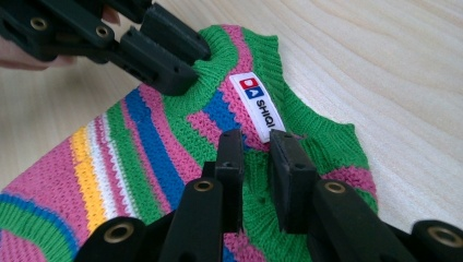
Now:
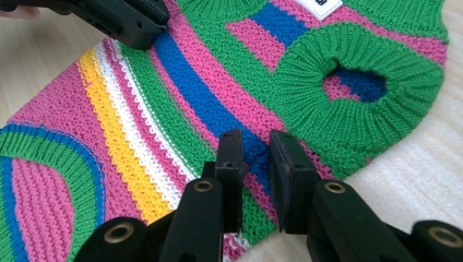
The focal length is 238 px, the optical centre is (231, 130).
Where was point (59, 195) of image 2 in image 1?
out of view
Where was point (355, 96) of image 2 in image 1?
hidden
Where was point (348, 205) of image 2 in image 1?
on the gripper
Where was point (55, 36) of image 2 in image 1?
[67, 95]
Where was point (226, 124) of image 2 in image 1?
hidden
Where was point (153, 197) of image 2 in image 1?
out of view
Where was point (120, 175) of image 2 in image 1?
hidden
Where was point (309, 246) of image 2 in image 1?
on the gripper
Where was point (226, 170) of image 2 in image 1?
on the gripper
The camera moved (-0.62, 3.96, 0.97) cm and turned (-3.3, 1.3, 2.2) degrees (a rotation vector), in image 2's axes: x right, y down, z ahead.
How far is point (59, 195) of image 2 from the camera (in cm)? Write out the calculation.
Same point in image 1: out of view, so can't triangulate
Depth: about 12.7 cm
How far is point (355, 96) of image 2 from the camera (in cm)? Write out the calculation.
Same point in image 1: hidden, so can't triangulate
Depth: about 8.8 cm
